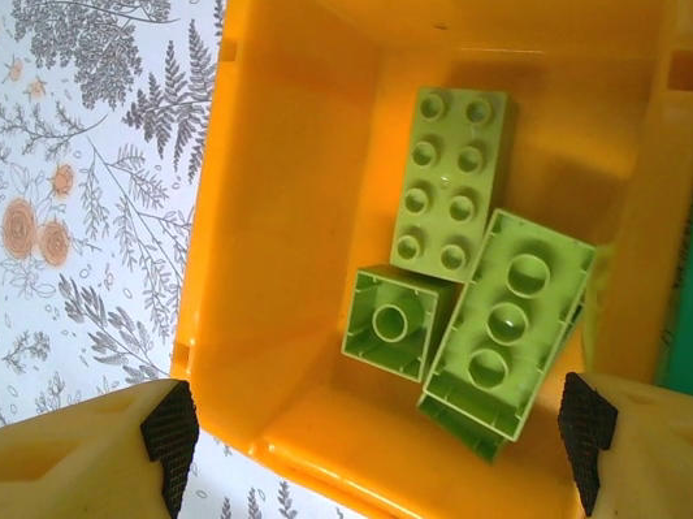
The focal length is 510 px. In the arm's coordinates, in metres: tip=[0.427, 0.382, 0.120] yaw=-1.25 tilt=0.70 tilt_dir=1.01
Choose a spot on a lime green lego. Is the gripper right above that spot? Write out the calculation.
Lime green lego: at (462, 128)
Going straight down, the gripper lands at: (487, 336)
Gap right in the image ~ -0.006 m
Gap up in the image ~ 0.067 m
Image right, in the arm's axes = (cos(yaw), sin(yaw)) = (cos(-1.25), sin(-1.25)) = (0.315, -0.949)
Image up, in the arm's axes = (-sin(yaw), cos(yaw)) = (0.949, 0.315)
Move = gap right * image right + gap up * image up = -0.006 * (0.315, -0.949) + 0.067 * (0.949, 0.315) = (0.062, 0.027) m
Target = tip + move = (0.427, 0.382) + (0.062, 0.027) = (0.489, 0.409) m
Distance to move = sqrt(0.062**2 + 0.027**2) = 0.068 m
Lined up (within 0.02 m)? 0.068 >= 0.02, so no
